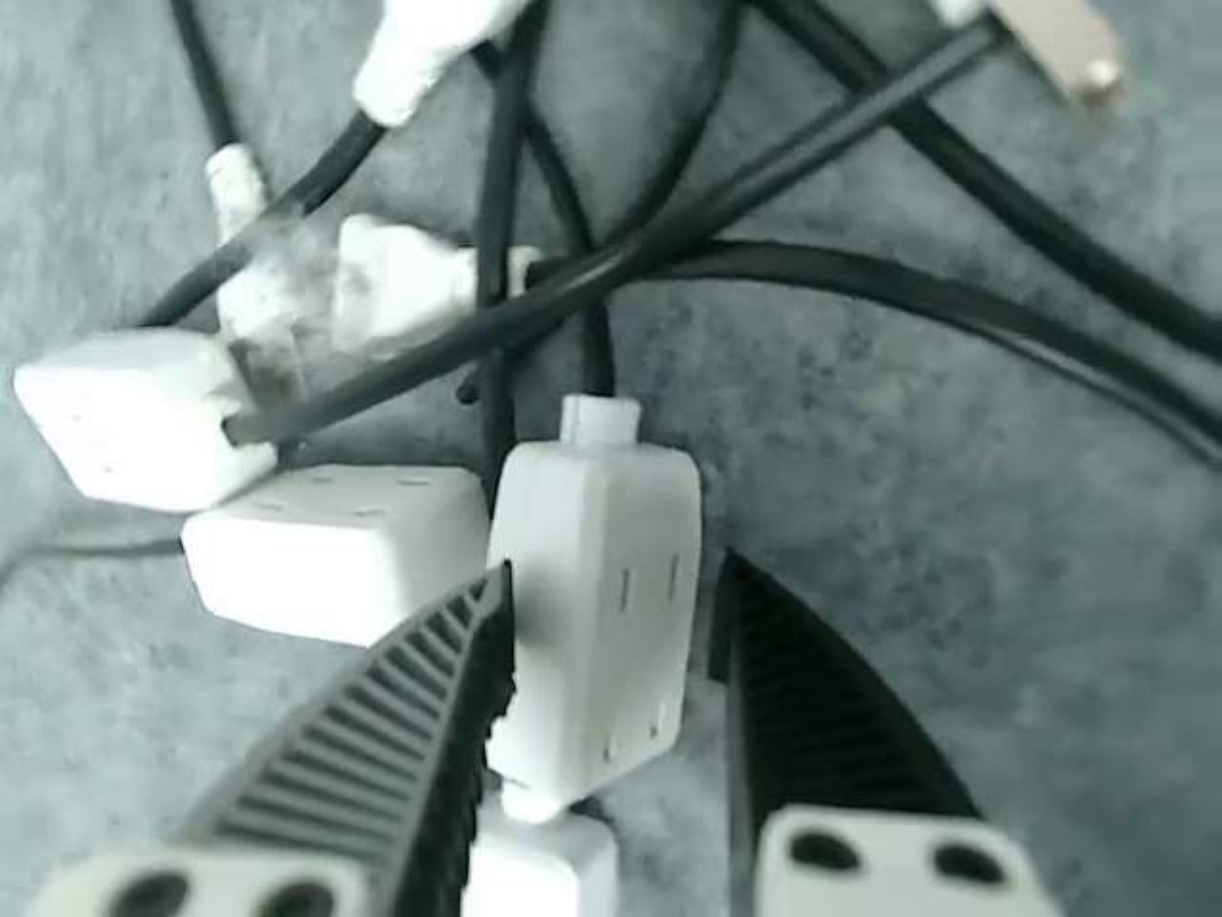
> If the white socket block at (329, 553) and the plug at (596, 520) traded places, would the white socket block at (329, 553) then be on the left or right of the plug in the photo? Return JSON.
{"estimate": "right"}
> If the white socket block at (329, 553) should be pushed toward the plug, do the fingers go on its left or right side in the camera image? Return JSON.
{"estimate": "left"}
